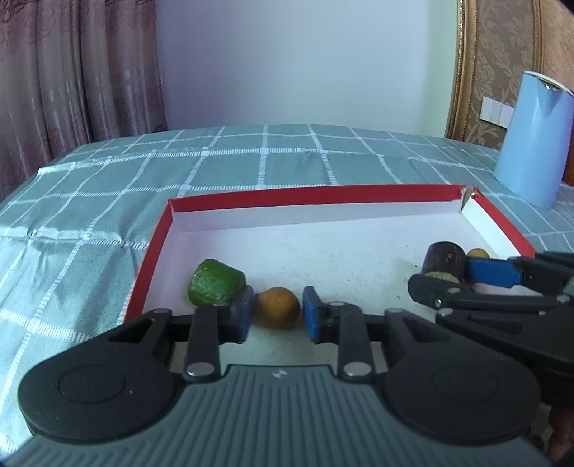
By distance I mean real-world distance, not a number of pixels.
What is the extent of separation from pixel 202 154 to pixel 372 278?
1.014ft

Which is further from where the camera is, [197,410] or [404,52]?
[404,52]

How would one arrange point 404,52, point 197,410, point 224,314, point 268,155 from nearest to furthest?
1. point 197,410
2. point 224,314
3. point 268,155
4. point 404,52

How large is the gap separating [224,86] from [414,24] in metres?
0.81

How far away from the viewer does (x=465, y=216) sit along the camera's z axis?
254 millimetres

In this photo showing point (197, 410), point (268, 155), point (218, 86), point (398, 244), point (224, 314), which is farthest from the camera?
point (218, 86)

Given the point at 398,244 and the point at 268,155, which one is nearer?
the point at 398,244

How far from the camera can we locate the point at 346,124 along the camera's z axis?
0.99 m

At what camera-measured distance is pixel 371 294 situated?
0.579ft

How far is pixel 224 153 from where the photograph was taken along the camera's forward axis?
38.8 cm

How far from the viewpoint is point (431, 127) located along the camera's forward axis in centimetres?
88.5

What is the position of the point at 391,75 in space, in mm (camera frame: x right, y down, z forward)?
(423, -571, 825)

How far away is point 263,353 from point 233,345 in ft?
0.06

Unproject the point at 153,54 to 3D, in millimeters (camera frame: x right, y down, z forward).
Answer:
(-566, -780, 920)

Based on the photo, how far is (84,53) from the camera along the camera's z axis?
574 millimetres

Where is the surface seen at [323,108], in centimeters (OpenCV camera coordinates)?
(17.2, -46.9, 97.3)

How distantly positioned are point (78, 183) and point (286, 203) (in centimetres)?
33.3

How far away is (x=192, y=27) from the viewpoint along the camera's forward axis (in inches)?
33.52

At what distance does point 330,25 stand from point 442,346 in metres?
1.06

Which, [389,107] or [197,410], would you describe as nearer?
[197,410]

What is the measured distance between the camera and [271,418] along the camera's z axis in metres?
0.04

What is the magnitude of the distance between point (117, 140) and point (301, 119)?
0.73 meters

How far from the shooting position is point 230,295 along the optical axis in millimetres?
141
